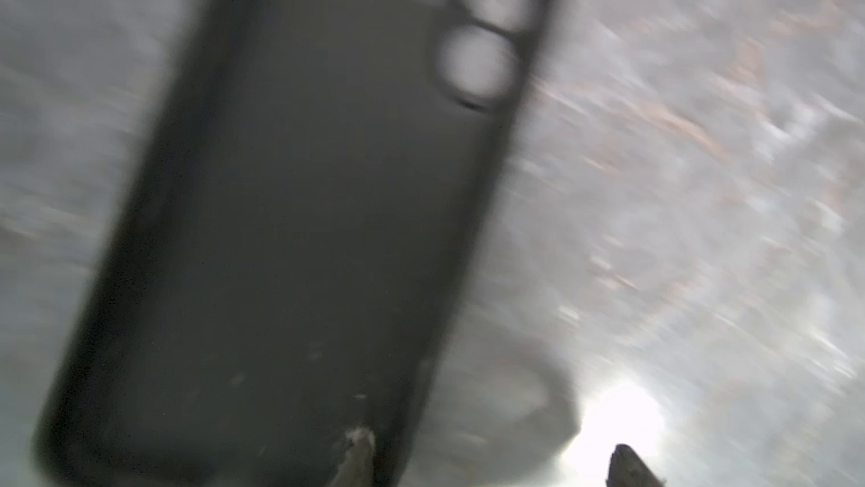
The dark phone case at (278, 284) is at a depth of 9.4 cm.
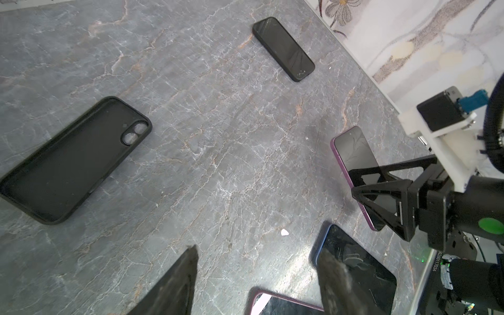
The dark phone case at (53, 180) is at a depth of 20.2 cm.
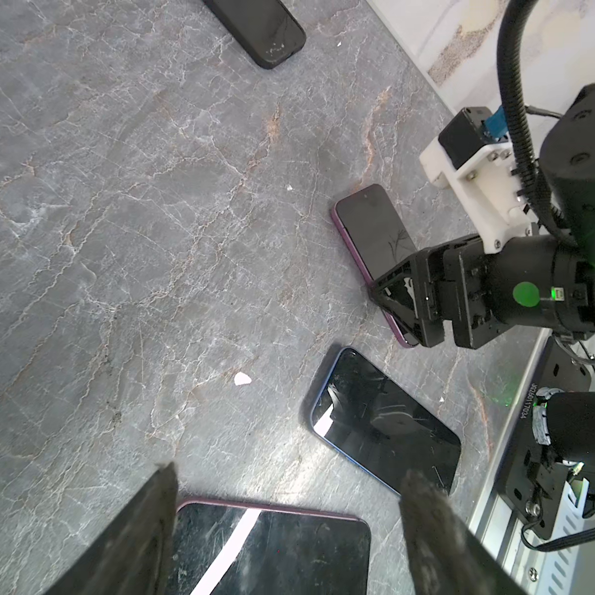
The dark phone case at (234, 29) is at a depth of 31.7 cm.
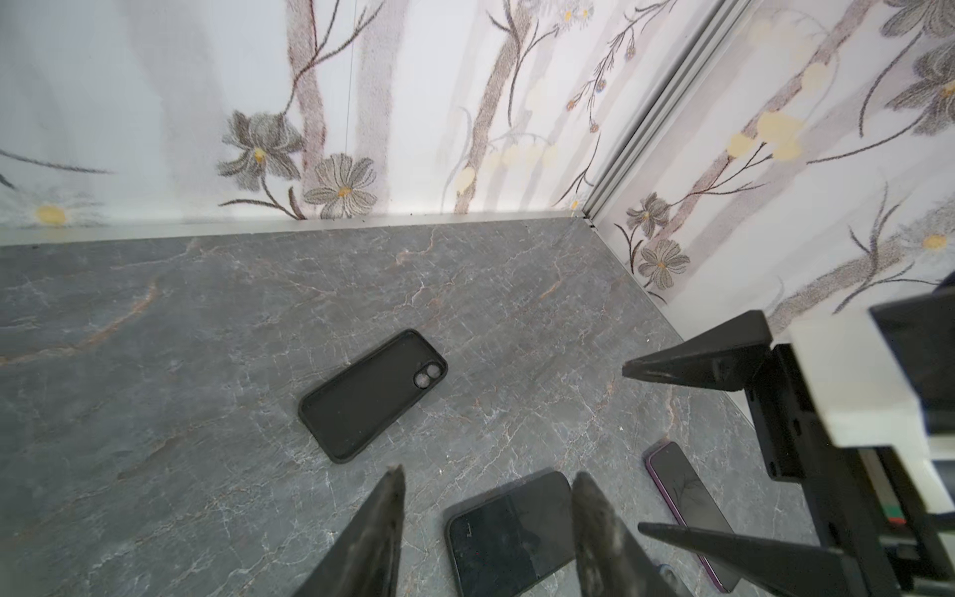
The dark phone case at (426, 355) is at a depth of 40.8 cm.
